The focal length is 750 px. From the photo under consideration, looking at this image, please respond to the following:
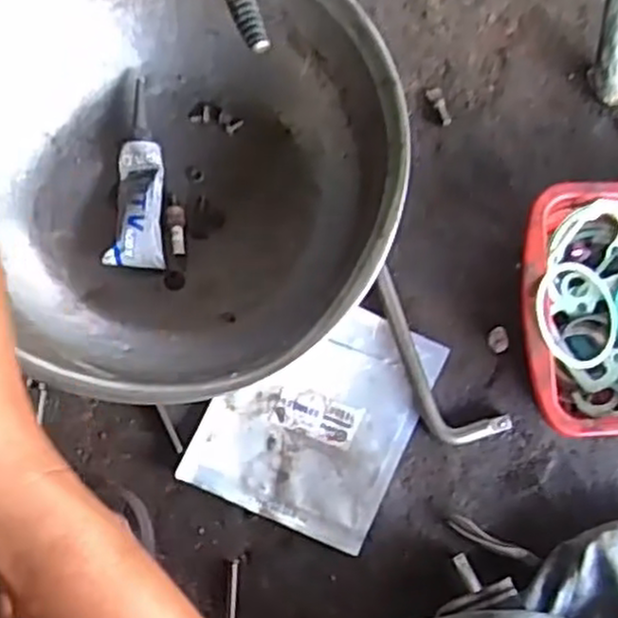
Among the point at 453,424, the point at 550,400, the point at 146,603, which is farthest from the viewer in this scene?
the point at 453,424

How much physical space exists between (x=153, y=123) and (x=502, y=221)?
31.2 centimetres

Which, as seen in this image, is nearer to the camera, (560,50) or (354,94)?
(354,94)

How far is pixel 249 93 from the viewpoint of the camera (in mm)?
686

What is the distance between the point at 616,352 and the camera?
580mm

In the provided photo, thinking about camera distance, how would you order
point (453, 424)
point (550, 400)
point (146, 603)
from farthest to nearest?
point (453, 424) > point (550, 400) > point (146, 603)

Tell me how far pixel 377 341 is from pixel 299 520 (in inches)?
6.38

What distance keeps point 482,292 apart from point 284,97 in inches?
9.19

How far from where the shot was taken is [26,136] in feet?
2.198

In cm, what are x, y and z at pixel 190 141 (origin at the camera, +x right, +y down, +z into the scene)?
(-10.0, -13.8, 69.1)

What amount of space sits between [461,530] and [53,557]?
0.390 meters

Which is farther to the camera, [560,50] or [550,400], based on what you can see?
[560,50]

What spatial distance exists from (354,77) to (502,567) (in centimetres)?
40.1

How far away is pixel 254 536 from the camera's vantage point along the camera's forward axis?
23.41 inches

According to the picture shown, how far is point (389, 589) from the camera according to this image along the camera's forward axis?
1.870 ft

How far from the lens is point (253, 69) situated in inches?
26.92

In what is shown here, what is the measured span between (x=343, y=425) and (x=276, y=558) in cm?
12.3

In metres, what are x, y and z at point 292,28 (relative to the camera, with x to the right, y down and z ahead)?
(-0.011, -0.221, 0.661)

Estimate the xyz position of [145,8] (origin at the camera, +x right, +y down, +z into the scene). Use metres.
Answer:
(-0.132, -0.240, 0.682)

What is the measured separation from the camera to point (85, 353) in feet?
1.951

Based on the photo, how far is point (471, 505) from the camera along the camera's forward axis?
23.27 inches

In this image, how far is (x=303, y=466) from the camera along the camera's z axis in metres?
0.607
